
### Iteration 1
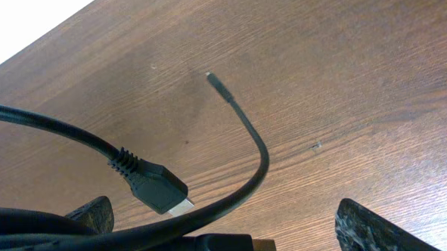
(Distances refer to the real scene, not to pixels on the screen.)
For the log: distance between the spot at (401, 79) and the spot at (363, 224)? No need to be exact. Approx. 27 cm
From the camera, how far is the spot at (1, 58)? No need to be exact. Approx. 52 cm
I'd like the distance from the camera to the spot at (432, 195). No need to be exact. Approx. 25 cm

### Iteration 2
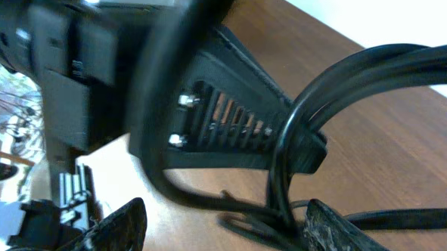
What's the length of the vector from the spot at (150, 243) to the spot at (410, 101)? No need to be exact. Approx. 58 cm
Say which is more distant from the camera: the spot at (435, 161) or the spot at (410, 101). The spot at (410, 101)

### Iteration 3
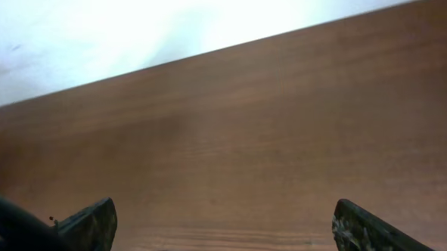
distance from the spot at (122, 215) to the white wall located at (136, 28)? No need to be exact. Approx. 38 cm
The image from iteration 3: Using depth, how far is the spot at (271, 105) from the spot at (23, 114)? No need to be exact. Approx. 75 cm

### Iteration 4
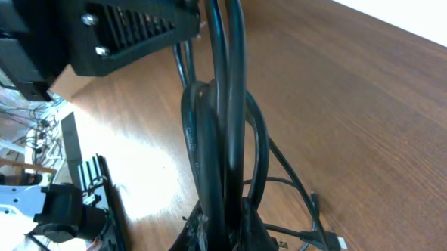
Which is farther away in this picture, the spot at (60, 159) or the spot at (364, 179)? The spot at (60, 159)
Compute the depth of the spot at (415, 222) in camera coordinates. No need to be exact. Approx. 35 cm
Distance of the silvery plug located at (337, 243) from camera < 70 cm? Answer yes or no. Yes
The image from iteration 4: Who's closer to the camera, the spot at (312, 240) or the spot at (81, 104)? The spot at (312, 240)
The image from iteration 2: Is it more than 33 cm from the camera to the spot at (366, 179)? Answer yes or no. Yes
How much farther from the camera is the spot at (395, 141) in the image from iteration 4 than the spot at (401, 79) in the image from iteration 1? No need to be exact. 14 cm
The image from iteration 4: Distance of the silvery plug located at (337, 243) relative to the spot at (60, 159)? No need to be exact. Approx. 231 cm
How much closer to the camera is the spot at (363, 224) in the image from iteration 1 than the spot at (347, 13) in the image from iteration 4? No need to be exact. 52 cm
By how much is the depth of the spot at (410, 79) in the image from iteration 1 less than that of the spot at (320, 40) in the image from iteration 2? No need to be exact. 38 cm
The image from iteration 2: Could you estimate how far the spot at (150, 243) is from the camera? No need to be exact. Approx. 46 cm
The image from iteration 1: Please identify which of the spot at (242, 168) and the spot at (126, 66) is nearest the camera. The spot at (242, 168)
